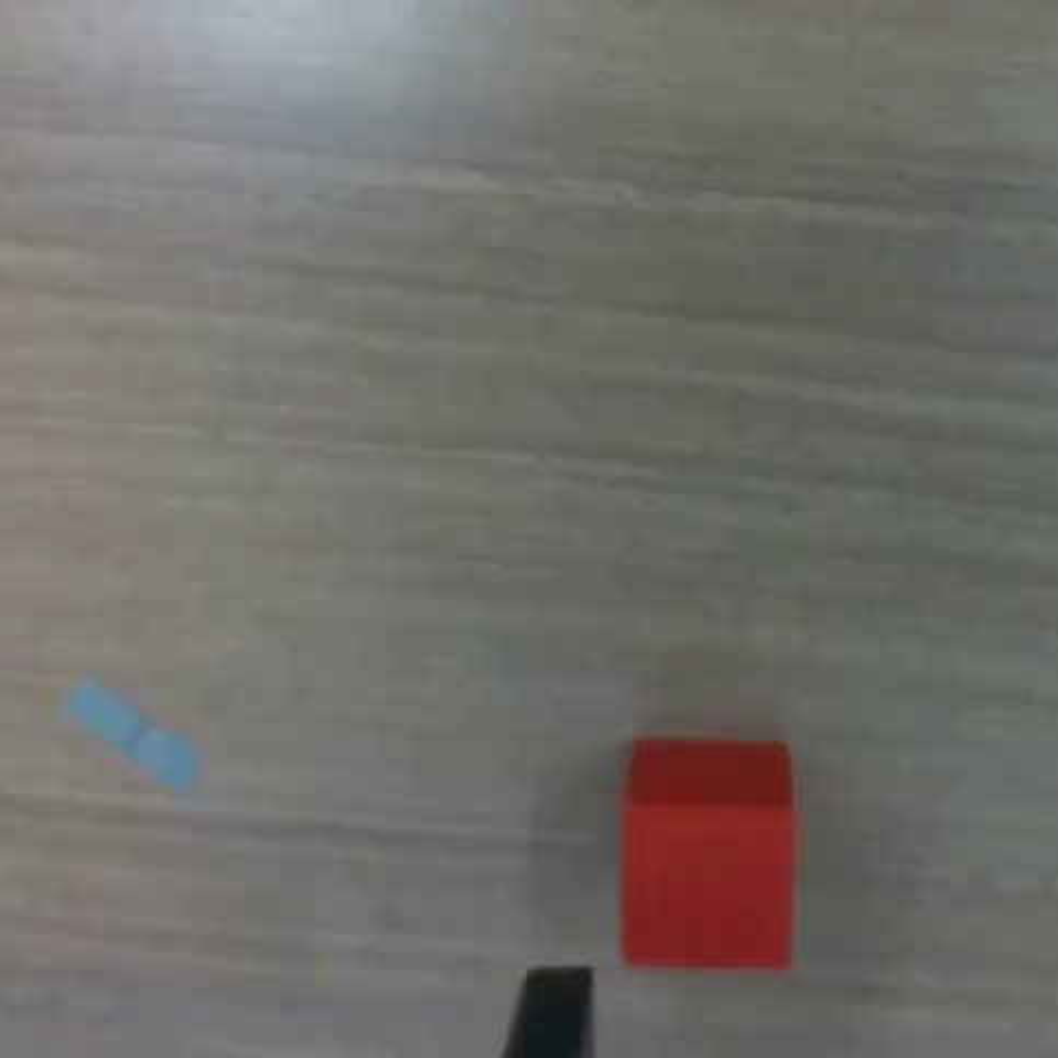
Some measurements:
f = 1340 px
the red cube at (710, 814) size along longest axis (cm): 3.4
